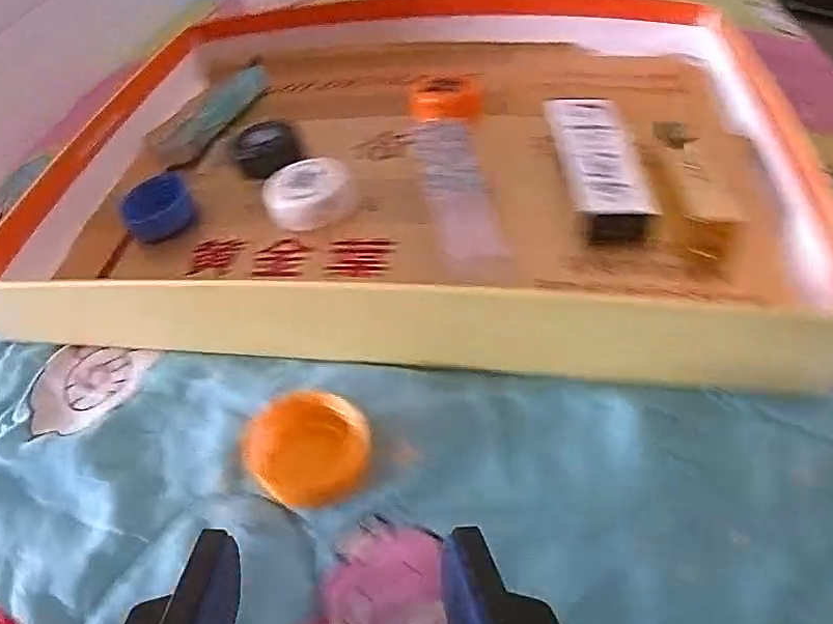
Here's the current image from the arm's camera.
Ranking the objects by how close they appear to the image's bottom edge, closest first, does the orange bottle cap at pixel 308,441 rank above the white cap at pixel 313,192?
yes

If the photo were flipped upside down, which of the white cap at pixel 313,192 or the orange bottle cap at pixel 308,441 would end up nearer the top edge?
the orange bottle cap

